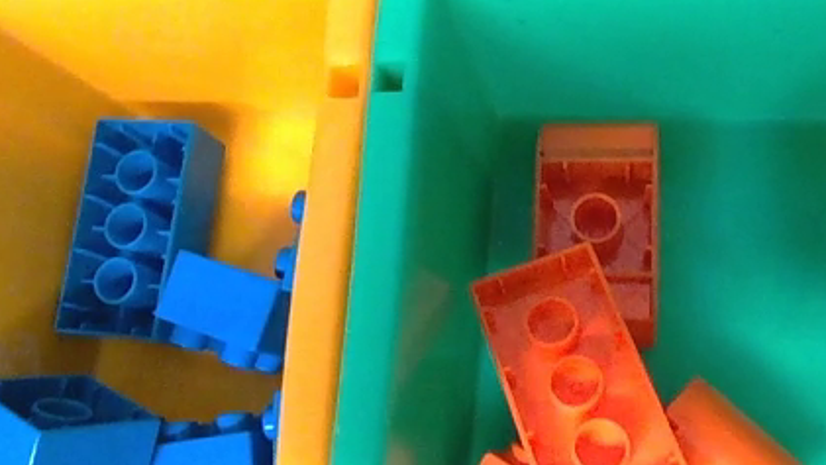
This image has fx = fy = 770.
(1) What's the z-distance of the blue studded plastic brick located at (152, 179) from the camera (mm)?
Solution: 219 millimetres
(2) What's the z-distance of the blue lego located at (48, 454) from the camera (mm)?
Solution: 166 millimetres
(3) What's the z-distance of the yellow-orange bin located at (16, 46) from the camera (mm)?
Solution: 198 millimetres
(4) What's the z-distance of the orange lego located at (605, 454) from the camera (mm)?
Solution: 169 millimetres
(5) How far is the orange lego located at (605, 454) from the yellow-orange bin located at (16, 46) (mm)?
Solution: 183 millimetres
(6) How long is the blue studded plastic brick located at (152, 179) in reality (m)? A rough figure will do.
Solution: 0.06 metres
